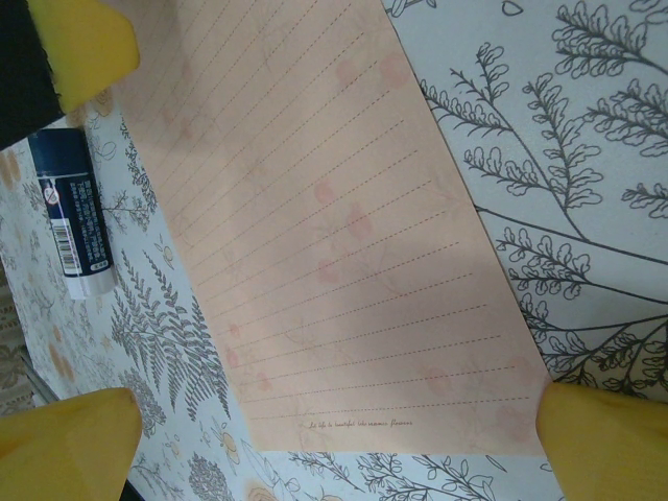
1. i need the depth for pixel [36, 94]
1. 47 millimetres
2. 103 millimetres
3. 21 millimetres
2. 103 millimetres
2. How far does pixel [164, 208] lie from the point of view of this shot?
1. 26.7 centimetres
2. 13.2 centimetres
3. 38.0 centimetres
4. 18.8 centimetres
4. 18.8 centimetres
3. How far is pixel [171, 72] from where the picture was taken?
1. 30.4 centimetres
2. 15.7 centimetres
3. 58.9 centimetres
2. 15.7 centimetres
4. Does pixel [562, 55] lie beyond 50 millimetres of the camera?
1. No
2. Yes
2. Yes
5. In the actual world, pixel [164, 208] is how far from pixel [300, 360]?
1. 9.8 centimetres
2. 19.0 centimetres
1. 9.8 centimetres
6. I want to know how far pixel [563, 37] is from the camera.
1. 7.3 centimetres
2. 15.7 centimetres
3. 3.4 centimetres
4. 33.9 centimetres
1. 7.3 centimetres
